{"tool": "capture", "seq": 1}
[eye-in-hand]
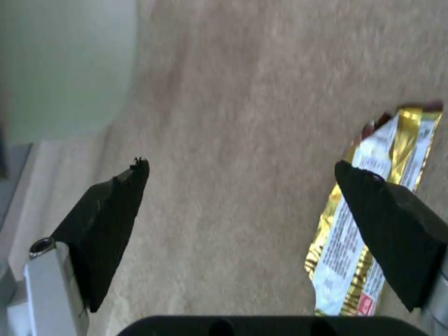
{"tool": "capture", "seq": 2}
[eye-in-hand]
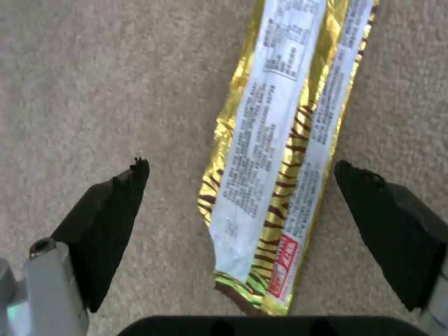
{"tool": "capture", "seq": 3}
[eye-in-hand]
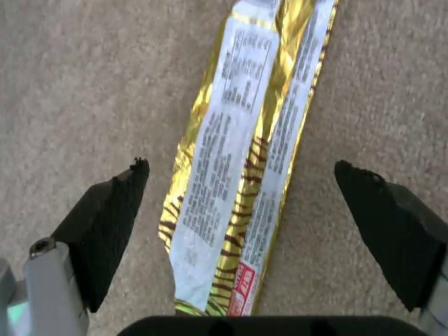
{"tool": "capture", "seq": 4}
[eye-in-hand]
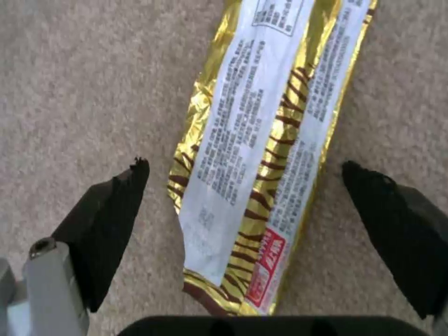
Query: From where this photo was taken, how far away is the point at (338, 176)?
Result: 11.7 cm.
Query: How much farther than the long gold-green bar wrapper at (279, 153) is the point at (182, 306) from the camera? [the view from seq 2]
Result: 3.8 cm.
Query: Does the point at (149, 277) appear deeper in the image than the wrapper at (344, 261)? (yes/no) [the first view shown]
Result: Yes.
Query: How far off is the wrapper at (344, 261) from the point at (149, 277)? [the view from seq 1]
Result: 29.6 cm.
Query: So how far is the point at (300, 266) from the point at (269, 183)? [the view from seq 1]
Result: 8.7 cm.
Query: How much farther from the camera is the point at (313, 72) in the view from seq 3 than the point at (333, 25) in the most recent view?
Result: 2.9 cm.
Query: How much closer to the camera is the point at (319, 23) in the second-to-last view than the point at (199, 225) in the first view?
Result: 21.9 cm.
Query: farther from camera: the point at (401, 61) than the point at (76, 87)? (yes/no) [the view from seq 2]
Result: No.
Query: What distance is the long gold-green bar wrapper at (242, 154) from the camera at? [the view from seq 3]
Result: 13.4 cm.
